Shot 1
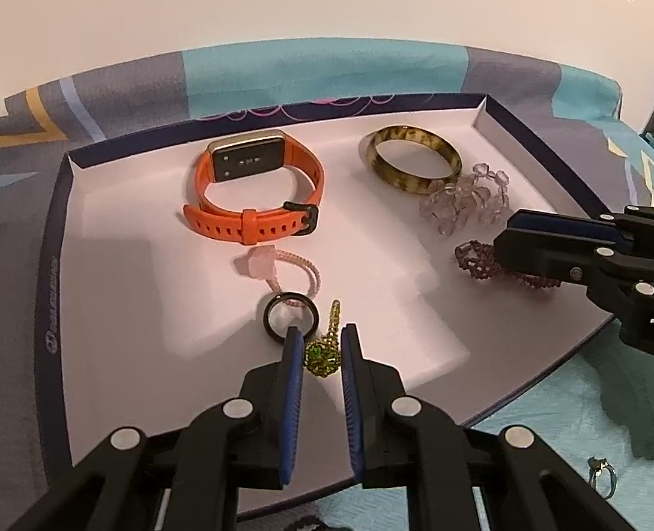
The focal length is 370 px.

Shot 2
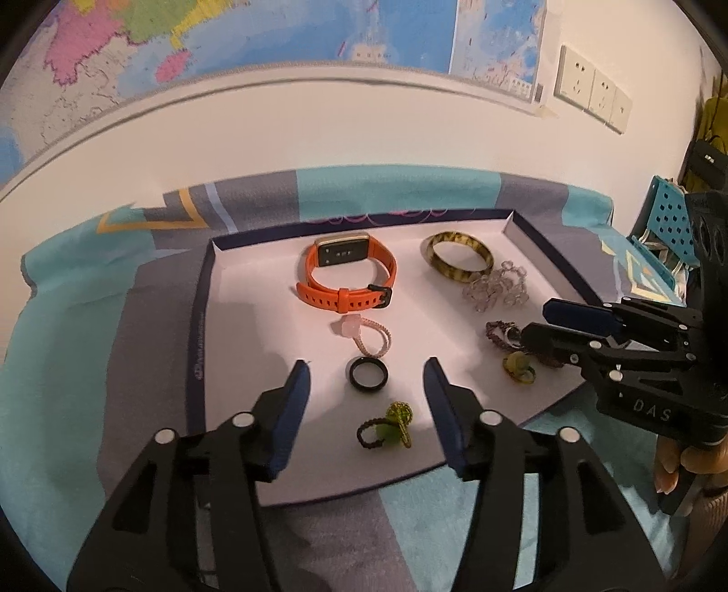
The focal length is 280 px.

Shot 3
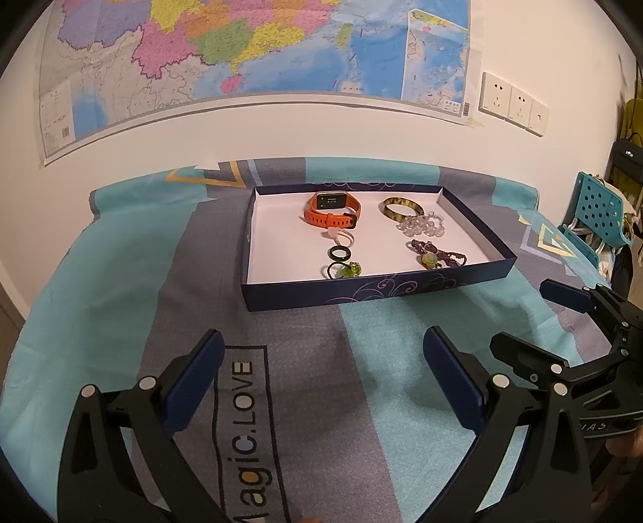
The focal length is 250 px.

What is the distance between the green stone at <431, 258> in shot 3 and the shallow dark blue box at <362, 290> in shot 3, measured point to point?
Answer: It comes to 10.0 cm.
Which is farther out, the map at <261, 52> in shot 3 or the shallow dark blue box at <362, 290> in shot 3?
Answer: The map is more distant.
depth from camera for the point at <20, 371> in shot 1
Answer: Maybe 11.6 cm.
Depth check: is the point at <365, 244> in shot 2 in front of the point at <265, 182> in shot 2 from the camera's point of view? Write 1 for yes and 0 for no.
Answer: 1
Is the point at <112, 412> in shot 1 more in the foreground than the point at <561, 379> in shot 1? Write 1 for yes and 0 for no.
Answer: 1
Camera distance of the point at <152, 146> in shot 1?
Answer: Approximately 18.2 cm.
